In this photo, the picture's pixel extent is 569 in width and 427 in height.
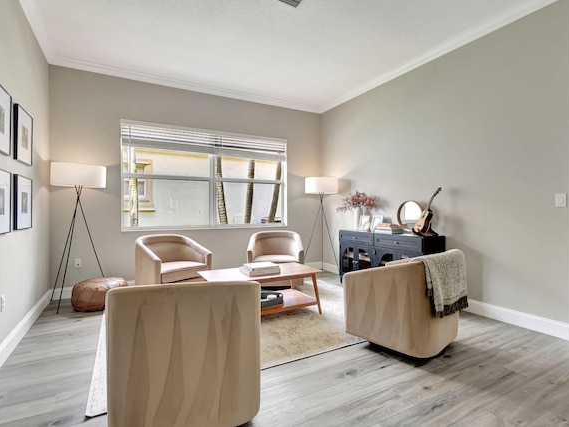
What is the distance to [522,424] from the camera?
157cm

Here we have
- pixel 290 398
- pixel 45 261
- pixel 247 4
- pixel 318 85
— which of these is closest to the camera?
pixel 290 398

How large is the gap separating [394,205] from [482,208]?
1.07m

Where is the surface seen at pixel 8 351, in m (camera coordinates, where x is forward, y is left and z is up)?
(2.15, 2.04, -1.02)

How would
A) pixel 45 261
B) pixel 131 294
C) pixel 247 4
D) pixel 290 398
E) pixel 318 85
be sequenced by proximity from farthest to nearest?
1. pixel 318 85
2. pixel 45 261
3. pixel 247 4
4. pixel 290 398
5. pixel 131 294

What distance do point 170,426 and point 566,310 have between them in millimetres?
3112

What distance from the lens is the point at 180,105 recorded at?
14.0 feet

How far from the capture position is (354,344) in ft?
7.99

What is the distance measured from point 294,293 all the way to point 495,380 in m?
1.82

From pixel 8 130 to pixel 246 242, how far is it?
315 cm

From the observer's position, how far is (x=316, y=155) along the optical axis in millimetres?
5462

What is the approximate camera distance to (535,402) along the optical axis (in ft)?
5.76

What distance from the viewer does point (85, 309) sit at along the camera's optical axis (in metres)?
3.11

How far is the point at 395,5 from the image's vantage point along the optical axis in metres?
2.75

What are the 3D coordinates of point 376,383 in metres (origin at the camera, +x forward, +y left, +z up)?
(1.90, -0.56, -1.05)

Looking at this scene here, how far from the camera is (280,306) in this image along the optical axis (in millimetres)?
2862

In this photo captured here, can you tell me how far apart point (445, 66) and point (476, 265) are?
2207 mm

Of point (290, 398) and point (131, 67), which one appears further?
point (131, 67)

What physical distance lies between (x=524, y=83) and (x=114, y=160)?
4.53 meters

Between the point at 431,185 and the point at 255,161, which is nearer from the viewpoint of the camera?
the point at 431,185

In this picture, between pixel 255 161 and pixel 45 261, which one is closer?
pixel 45 261

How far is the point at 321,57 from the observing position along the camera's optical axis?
12.0 ft

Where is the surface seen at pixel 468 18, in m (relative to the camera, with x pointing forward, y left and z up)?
(2.98, -1.75, 1.86)
